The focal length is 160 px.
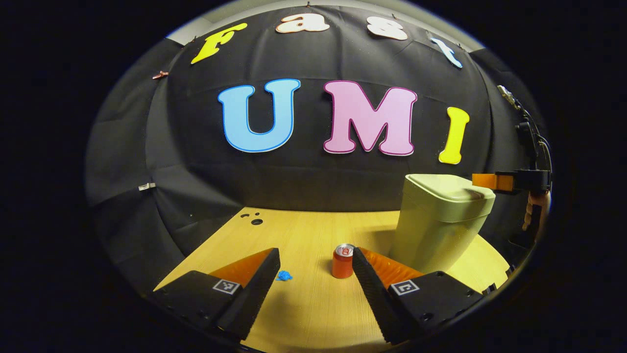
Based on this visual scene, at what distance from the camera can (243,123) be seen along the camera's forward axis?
0.53m

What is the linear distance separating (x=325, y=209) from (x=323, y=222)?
7.3 cm

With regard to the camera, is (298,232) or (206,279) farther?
(298,232)

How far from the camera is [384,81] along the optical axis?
0.44m

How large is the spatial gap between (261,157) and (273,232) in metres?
0.34

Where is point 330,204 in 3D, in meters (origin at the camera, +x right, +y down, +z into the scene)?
(0.069, 0.115, 0.672)

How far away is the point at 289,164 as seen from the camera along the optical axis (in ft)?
1.95

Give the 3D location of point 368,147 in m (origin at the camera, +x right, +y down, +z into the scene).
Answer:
(0.196, -0.139, 0.544)

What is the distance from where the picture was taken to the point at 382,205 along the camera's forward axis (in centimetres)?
65.3

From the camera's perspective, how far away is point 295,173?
611 mm

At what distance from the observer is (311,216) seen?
2.269 feet

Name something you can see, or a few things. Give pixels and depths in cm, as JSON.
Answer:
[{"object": "red pop can", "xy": [343, 262], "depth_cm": 31.6}, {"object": "pale green bin", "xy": [441, 222], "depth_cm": 19.1}, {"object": "small blue crumpled paper", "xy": [283, 275], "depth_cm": 34.7}, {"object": "wooden table", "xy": [303, 230], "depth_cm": 58.4}]

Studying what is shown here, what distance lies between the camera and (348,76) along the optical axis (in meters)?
0.45

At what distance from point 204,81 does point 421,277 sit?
35.90 inches

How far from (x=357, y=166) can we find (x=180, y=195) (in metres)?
0.84

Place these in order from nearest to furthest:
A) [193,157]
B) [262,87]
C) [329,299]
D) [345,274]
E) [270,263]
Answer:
[270,263], [329,299], [345,274], [262,87], [193,157]

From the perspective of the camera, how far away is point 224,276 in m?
0.08

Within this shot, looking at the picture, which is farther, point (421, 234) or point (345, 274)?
point (345, 274)
